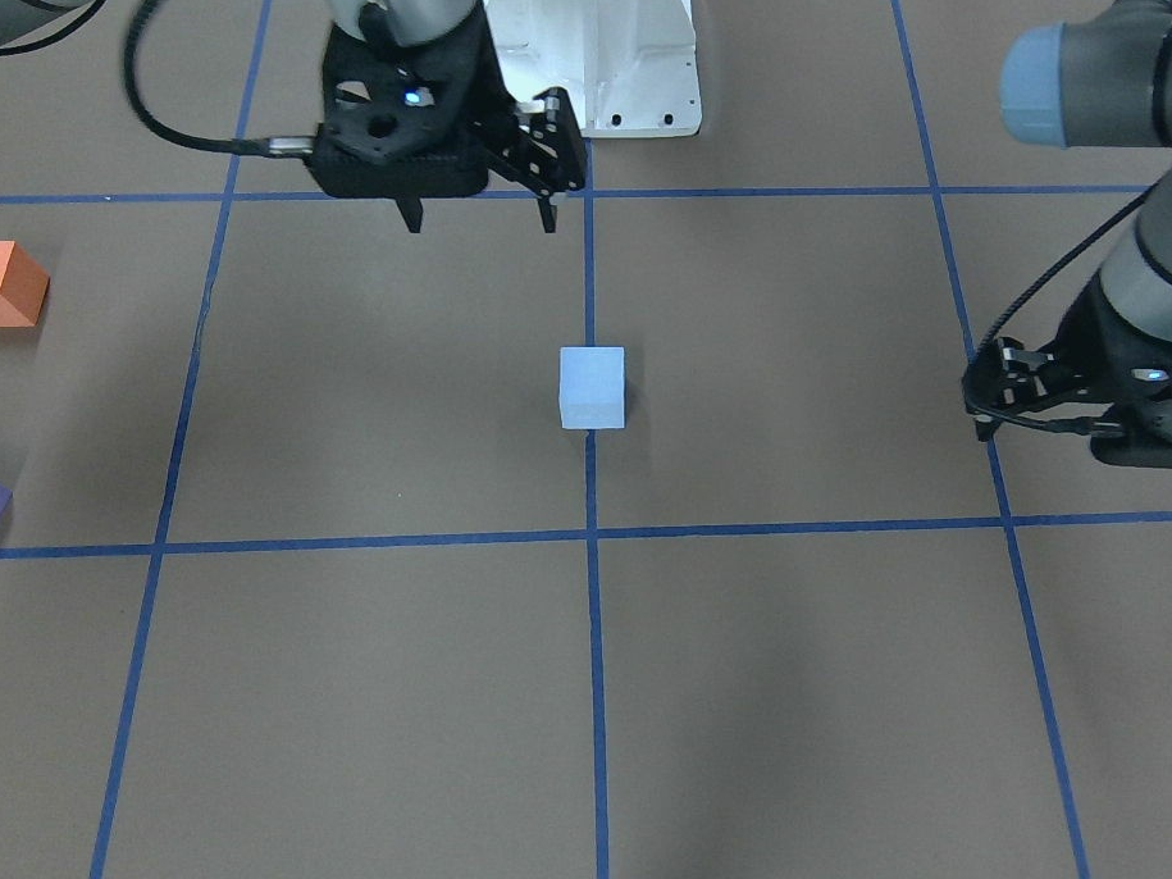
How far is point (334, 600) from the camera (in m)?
0.797
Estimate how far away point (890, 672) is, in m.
0.792
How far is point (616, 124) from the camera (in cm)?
102.1
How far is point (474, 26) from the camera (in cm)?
43.9
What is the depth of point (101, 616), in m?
0.784
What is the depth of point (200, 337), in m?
0.897
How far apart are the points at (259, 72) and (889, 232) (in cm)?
76.2
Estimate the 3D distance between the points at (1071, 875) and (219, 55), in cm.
123.5
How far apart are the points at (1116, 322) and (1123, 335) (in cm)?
0.9
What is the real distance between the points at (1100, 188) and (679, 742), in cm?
79.2
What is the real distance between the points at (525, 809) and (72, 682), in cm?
40.4
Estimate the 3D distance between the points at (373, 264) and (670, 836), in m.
0.637
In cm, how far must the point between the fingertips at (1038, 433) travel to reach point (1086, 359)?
13.6
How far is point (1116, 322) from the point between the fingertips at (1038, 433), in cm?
16.1
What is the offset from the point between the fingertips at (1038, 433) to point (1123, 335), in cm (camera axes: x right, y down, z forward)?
-1.5, -5.9, -14.9
